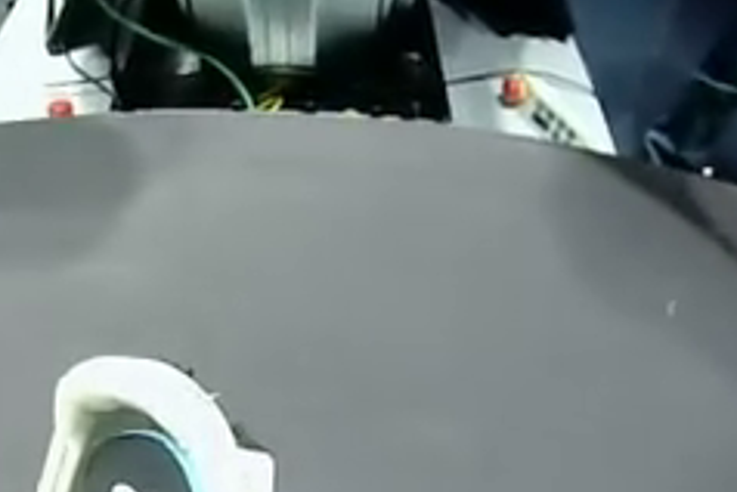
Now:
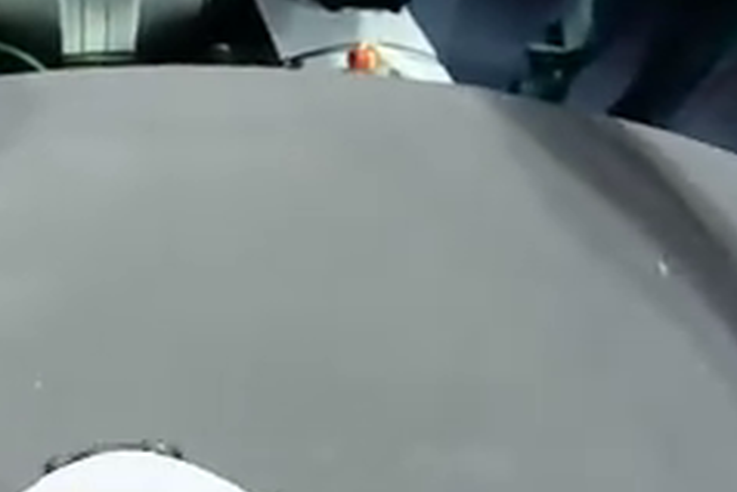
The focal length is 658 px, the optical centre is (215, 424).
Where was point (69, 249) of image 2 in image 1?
[191, 247]
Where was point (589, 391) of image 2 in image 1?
[557, 396]
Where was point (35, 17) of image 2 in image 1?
[230, 25]
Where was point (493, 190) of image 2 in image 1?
[526, 227]
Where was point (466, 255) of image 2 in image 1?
[480, 278]
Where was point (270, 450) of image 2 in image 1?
[289, 394]
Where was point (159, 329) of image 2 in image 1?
[237, 307]
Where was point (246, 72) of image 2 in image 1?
[347, 120]
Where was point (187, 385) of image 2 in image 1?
[246, 345]
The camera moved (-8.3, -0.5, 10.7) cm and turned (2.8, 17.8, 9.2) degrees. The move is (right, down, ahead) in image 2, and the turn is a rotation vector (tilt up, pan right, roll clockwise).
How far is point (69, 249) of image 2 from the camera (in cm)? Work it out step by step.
Same point in image 1: (191, 247)
Lens distortion: too large to triangulate
Estimated depth ≈ 23.4 cm
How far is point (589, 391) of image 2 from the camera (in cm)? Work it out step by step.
Same point in image 1: (557, 396)
Lens distortion: too large to triangulate
Estimated depth ≈ 24.0 cm
